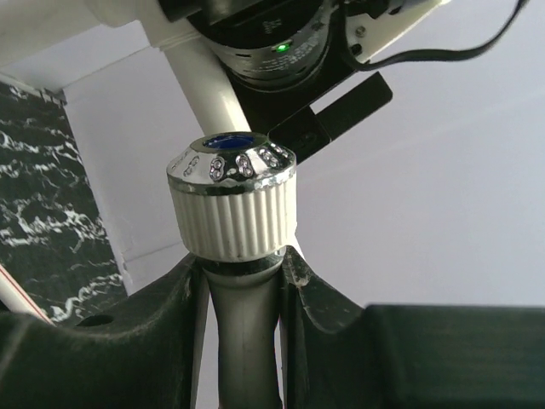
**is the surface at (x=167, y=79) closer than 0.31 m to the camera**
no

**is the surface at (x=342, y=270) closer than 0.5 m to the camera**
no

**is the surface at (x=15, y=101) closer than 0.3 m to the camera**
no

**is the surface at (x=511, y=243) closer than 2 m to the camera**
yes

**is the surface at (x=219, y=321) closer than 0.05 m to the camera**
no

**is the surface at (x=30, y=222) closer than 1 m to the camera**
yes

